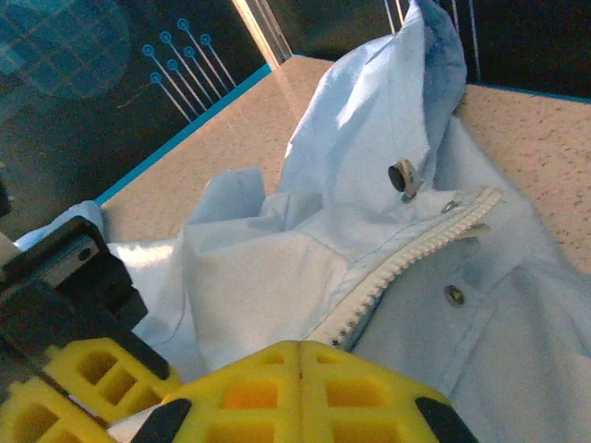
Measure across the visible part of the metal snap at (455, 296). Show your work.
Actual span: about 1.3 cm
Endpoints: (446, 287), (463, 304)
Apparent span = sqrt((463 - 446)^2 + (304 - 287)^2) = 24 px
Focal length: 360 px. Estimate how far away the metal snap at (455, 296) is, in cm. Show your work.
Depth = focal length * actual span / apparent span = 360 * 1.3 / 24 = 19.5 cm
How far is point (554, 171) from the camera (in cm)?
24.6
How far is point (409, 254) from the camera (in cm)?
12.7
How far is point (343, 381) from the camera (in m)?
0.07
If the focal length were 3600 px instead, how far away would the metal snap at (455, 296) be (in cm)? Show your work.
Depth = focal length * actual span / apparent span = 3600 * 1.3 / 24 = 195.0 cm
